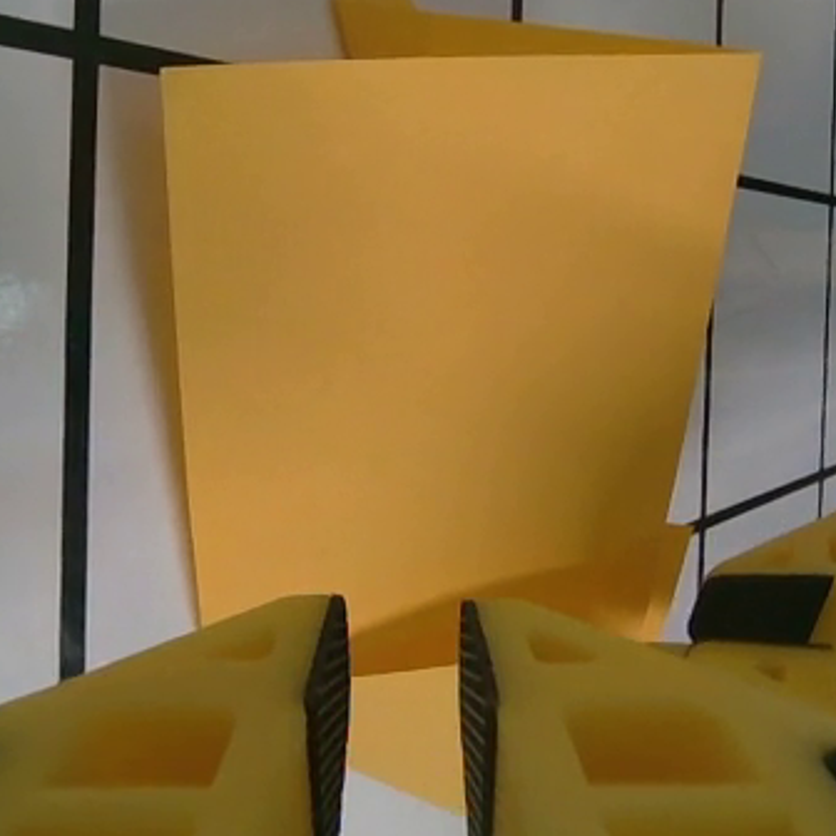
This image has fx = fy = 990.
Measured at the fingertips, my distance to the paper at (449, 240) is 70 mm.
